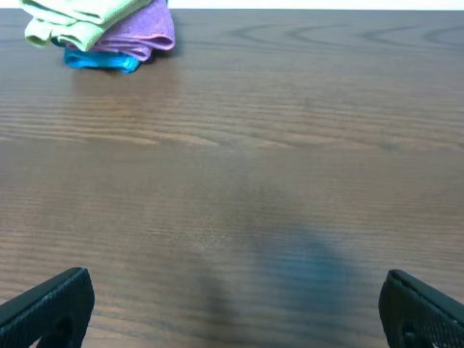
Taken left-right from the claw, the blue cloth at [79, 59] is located 0.20 m to the left.
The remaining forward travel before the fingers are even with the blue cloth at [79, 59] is 0.37 m.
